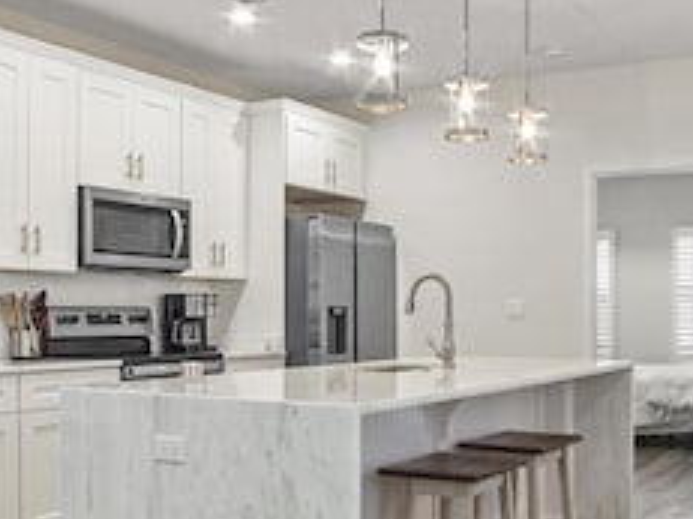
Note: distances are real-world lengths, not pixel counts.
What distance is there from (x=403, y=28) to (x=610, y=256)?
4.98 m

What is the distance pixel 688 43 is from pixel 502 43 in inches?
40.8

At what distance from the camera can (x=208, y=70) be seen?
640 cm

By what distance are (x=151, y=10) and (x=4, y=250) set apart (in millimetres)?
1375

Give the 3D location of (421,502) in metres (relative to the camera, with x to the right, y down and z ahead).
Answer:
(0.29, 0.90, 3.76)

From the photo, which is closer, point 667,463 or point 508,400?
point 508,400

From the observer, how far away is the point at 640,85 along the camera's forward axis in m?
5.96

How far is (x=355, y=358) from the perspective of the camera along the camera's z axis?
6.28 meters

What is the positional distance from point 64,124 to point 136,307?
1123 millimetres

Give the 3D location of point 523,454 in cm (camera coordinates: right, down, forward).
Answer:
(65, 71, 365)

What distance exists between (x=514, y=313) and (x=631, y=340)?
354 centimetres

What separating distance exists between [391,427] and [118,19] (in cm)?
288

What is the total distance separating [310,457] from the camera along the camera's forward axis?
8.40ft

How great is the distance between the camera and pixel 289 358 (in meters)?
6.23

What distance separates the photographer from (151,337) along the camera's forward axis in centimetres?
570

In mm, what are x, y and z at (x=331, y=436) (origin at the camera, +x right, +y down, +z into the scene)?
(-31, 439, 2528)

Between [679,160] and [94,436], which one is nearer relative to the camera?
[94,436]

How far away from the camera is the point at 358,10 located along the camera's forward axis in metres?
5.04

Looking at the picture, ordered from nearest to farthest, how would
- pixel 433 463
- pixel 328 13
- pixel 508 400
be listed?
pixel 433 463
pixel 508 400
pixel 328 13

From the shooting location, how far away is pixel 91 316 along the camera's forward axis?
5.31m

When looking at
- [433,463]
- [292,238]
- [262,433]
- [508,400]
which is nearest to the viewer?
[262,433]

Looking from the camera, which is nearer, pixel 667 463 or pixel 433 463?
pixel 433 463

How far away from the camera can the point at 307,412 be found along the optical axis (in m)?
2.57
